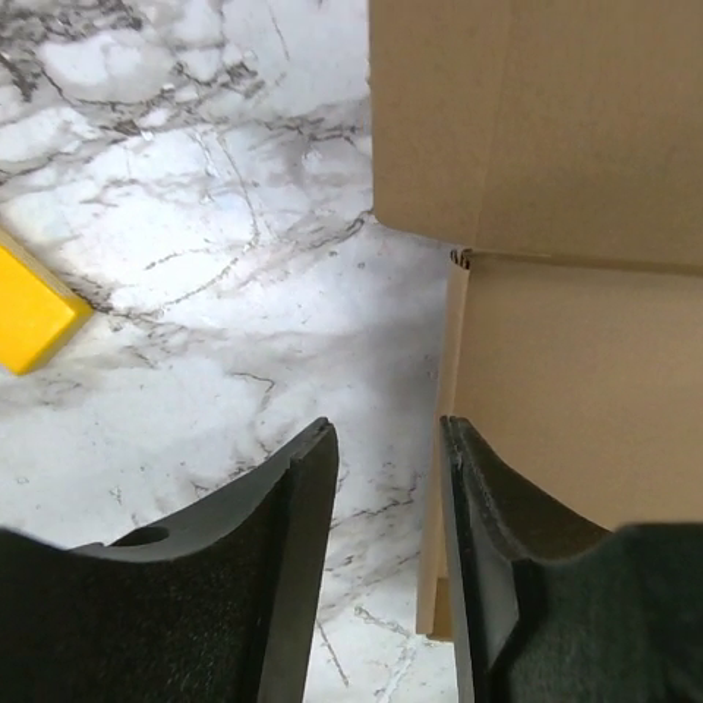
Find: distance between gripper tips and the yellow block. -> 132 mm
